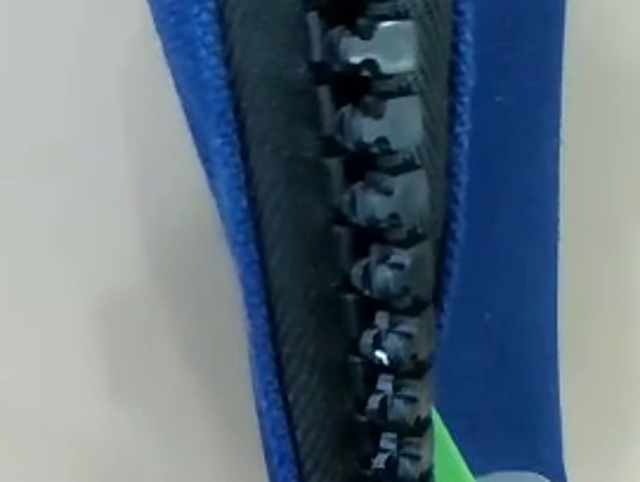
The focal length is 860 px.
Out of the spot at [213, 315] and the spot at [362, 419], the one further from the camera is the spot at [213, 315].
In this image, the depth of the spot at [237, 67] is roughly 7.7 cm.
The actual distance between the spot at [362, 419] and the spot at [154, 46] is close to 13.3 cm.
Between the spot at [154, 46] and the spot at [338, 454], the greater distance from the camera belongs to the spot at [154, 46].
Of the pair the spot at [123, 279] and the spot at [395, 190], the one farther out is the spot at [123, 279].
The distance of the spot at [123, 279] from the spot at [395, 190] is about 14.6 cm.
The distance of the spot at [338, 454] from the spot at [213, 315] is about 12.9 cm.
